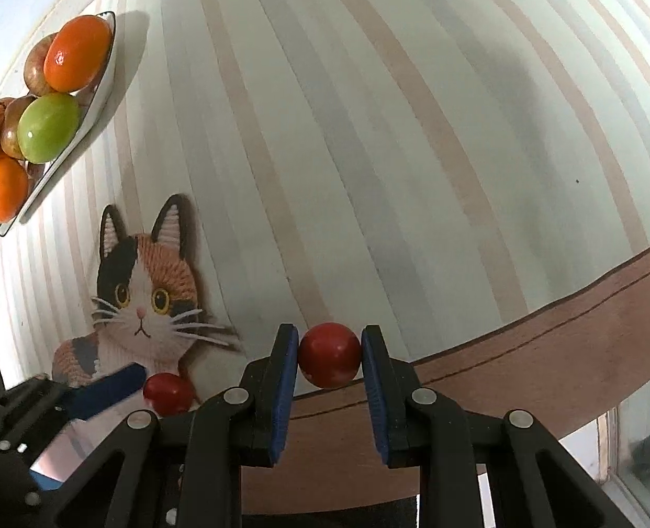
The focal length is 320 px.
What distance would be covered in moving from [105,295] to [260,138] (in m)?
0.156

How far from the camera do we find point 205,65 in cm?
16.8

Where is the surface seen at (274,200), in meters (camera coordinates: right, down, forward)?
(-0.025, -0.031, 0.156)

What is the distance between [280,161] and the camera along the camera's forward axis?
0.508ft

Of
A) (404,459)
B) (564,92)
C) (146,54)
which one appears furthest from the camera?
(146,54)

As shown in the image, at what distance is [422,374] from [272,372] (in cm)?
7.9

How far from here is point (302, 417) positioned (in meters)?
0.154

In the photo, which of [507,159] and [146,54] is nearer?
[507,159]

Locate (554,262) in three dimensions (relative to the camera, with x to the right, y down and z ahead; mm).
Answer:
(105, 1, 121)

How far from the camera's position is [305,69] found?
0.493 ft

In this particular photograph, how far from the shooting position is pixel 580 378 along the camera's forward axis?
115 mm

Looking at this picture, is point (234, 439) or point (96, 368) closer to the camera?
point (234, 439)

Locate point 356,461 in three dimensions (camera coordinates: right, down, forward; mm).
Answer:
(16, 104, 147)

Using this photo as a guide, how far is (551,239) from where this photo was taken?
4.78 inches

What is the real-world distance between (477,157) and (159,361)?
210mm

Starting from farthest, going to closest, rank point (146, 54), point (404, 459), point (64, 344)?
point (64, 344) > point (146, 54) > point (404, 459)

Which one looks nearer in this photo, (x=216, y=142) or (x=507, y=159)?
(x=507, y=159)

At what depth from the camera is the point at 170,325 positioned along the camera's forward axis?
0.572 feet

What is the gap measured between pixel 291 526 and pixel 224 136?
9.58 inches

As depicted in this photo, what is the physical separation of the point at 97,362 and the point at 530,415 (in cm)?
26.9

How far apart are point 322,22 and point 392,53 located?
47 millimetres

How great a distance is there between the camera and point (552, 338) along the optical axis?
0.121m

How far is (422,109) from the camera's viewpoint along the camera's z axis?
5.34 inches
